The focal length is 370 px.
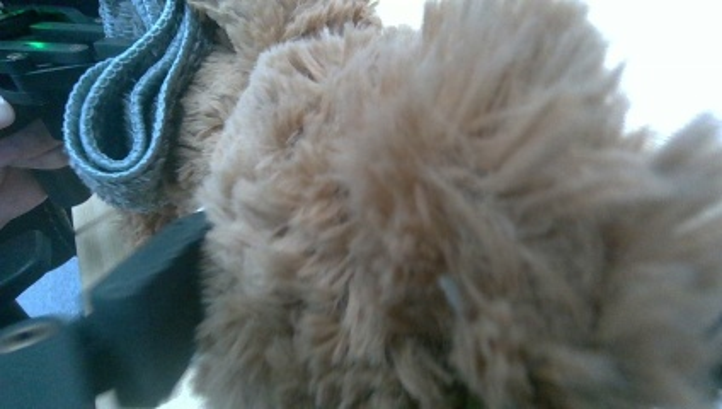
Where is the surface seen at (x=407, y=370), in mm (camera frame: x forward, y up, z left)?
(60, -27, -8)

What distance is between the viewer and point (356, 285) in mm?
64

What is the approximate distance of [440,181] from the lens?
63 millimetres

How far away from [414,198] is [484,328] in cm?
2.3

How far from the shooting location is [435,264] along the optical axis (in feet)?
0.201

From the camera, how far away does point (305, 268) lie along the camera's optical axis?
2.64 inches

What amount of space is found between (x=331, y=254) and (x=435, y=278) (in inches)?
0.74

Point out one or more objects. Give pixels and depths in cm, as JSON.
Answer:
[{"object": "thick fur", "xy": [443, 222], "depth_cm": 6.2}]

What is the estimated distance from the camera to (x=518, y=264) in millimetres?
58

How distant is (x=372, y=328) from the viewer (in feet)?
0.203

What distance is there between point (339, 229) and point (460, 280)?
0.89 inches

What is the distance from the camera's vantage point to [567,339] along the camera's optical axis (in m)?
0.056

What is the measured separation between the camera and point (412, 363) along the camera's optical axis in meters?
0.060

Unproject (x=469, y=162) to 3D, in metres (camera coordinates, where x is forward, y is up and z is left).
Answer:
(0.064, 0.007, -0.019)

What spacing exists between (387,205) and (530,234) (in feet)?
0.078
